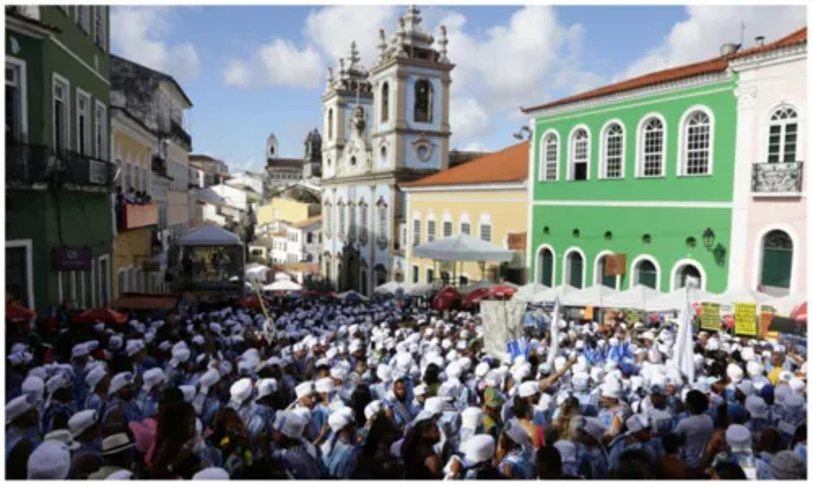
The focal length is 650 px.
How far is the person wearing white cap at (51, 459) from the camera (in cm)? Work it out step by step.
Opposite edges: (27, 460), (71, 460)
Actual size ~ 29.6 cm
Apparent size = 71 - 27 = 44 px
Depth = focal length * actual size / apparent size = 650 * 29.6 / 44 = 437.3 cm
